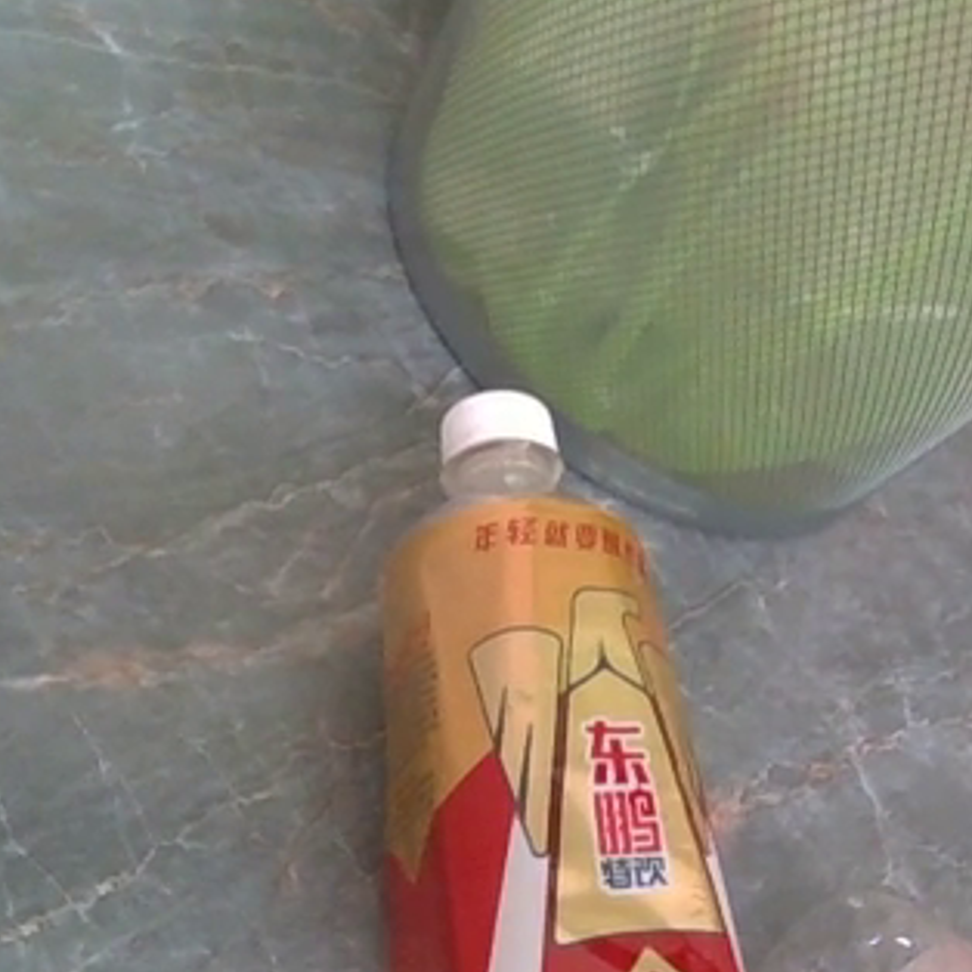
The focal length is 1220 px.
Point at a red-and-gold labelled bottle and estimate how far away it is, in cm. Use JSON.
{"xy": [564, 948], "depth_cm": 23.2}
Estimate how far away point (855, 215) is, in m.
0.286
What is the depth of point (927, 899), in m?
0.374
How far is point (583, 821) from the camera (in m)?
0.247
